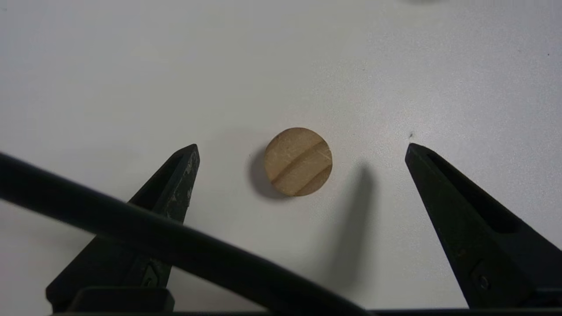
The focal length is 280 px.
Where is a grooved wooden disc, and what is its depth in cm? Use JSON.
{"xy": [298, 161], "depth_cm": 12.9}
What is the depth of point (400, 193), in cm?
15.0
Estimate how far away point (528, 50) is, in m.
0.158
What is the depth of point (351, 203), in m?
0.149
